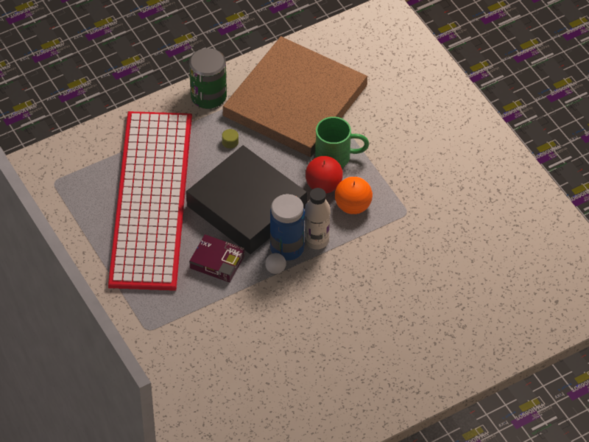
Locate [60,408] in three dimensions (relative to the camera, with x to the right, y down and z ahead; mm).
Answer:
(-433, 346, 4075)

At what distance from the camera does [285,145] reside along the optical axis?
442.8 cm

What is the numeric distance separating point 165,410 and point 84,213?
0.488m

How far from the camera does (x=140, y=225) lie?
4285mm

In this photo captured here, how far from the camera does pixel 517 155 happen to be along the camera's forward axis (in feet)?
14.490

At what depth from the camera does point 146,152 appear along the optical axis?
4397 millimetres

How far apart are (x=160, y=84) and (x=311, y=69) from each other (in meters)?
1.306

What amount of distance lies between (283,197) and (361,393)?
405 millimetres

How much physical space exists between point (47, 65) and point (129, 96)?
0.244 metres

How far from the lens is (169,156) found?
4388 mm

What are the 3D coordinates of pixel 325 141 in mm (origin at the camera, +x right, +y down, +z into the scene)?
(60, -155, 4330)

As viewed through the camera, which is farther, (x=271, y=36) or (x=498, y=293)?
(x=271, y=36)

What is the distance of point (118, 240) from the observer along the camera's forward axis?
4262 mm

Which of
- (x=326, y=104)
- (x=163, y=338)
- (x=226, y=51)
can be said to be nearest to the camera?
(x=163, y=338)

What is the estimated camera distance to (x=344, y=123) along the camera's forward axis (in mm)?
4368

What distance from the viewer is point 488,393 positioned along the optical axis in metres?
4.092

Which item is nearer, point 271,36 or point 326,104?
point 326,104

